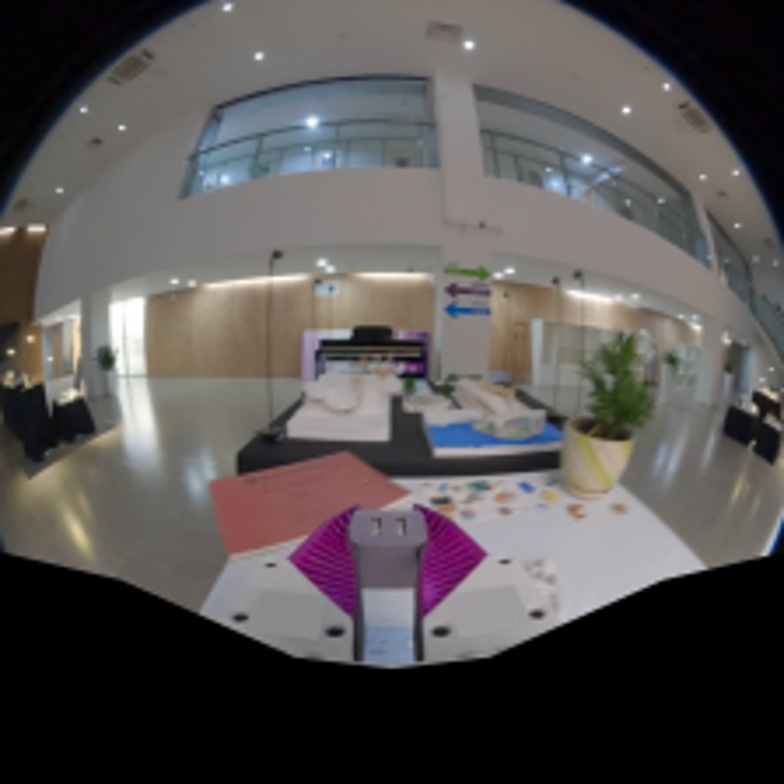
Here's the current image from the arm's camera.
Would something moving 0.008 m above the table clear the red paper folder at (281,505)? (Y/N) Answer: N
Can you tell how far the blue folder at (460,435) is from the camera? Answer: 0.934 m
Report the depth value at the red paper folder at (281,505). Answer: 0.539 m
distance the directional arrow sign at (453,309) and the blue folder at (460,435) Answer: 2.857 m
